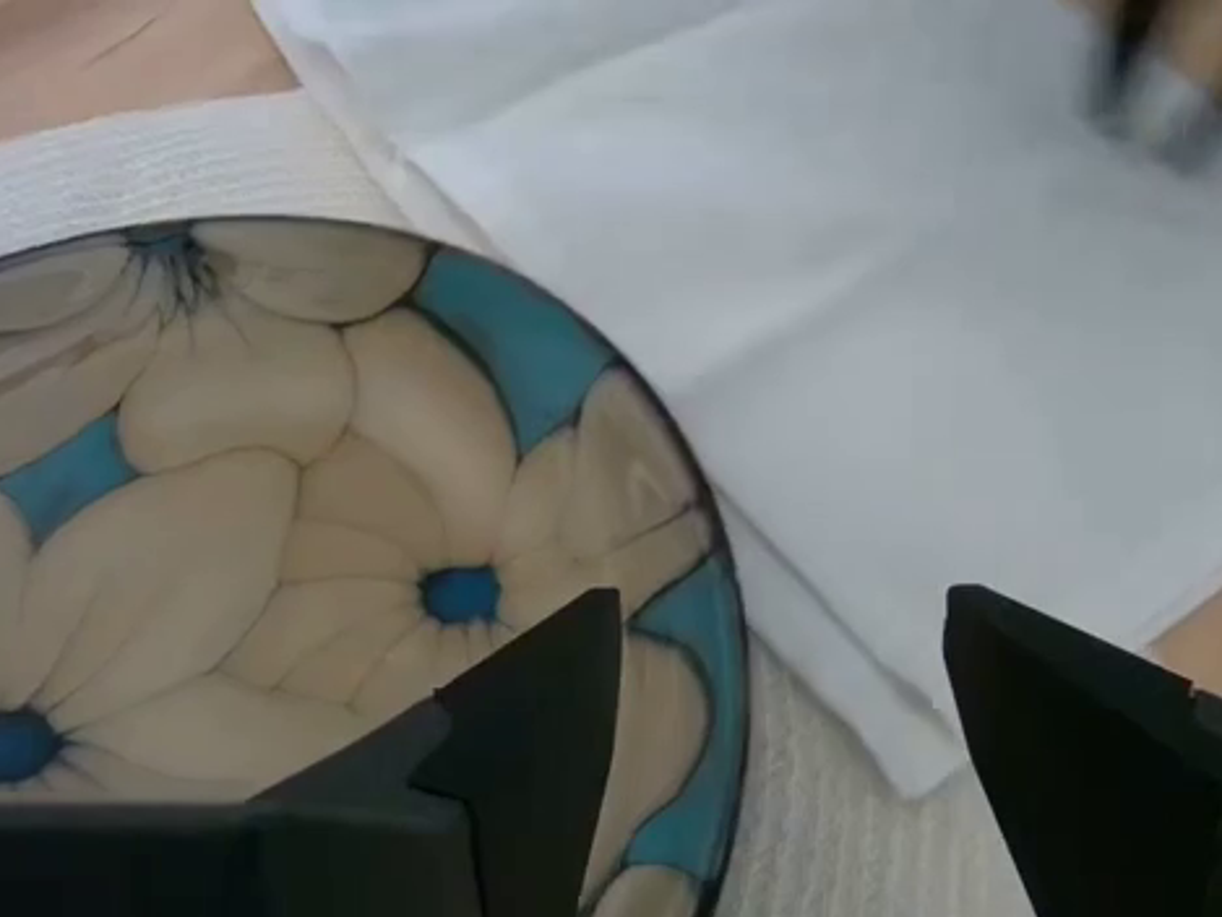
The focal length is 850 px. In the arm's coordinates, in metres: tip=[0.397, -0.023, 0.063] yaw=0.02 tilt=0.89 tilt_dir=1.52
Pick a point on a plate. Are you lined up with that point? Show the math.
Plate: pixel (272, 454)
Spot straight below the gripper: (754, 702)
Gap right in the image ~ -0.098 m
Gap up in the image ~ 0.055 m
Image right, in the arm's axes = (cos(yaw), sin(yaw)) = (cos(0.02), sin(0.02)) = (1.000, 0.020)
Image up, in the arm's axes = (-sin(yaw), cos(yaw)) = (-0.020, 1.000)
Move = gap right * image right + gap up * image up = -0.098 * (1.000, 0.020) + 0.055 * (-0.020, 1.000) = (-0.099, 0.053) m
Goal = tip + move = (0.397, -0.023) + (-0.099, 0.053) = (0.298, 0.030) m
Length of the move = sqrt((-0.099)**2 + 0.053**2) = 0.112 m
Lined up (within 0.02 m)? 0.112 >= 0.02, so no
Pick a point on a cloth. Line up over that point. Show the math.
Cloth: pixel (1035, 363)
Spot straight below the gripper: (754, 702)
Gap right in the image ~ 0.076 m
Gap up in the image ~ 0.093 m
Image right, in the arm's axes = (cos(yaw), sin(yaw)) = (cos(0.02), sin(0.02)) = (1.000, 0.020)
Image up, in the arm's axes = (-sin(yaw), cos(yaw)) = (-0.020, 1.000)
Move = gap right * image right + gap up * image up = 0.076 * (1.000, 0.020) + 0.093 * (-0.020, 1.000) = (0.074, 0.095) m
Goal = tip + move = (0.397, -0.023) + (0.074, 0.095) = (0.471, 0.072) m
Length of the move = sqrt(0.074**2 + 0.095**2) = 0.120 m
Already lined up (within 0.02 m)? 0.120 >= 0.02, so no
